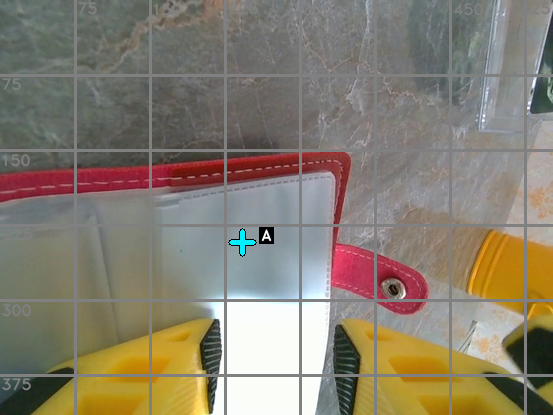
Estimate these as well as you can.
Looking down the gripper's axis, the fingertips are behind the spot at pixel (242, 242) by 0.7 cm.
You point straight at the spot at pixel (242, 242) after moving 0.9 cm to the left and 2.5 cm up.
